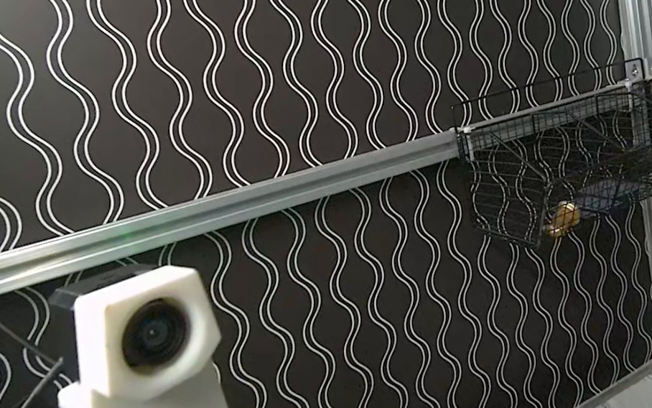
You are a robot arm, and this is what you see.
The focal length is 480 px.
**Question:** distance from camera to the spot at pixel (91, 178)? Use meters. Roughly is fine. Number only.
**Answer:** 0.50

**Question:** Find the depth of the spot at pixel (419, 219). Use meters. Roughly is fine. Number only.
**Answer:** 0.60

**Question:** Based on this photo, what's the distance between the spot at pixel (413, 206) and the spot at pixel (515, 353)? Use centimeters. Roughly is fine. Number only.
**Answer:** 27

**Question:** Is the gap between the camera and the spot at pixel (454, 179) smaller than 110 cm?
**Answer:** Yes

